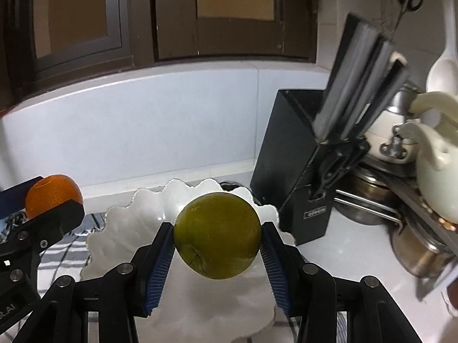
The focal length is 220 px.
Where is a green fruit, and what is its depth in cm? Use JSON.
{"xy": [218, 227], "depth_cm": 10.1}
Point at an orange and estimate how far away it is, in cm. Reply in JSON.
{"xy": [51, 190], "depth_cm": 11.0}
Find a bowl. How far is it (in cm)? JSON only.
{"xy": [201, 314], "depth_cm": 23.5}
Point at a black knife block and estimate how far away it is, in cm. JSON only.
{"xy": [285, 179], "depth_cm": 29.0}
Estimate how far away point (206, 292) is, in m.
0.27
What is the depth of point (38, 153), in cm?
31.7
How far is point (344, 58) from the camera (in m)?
0.14
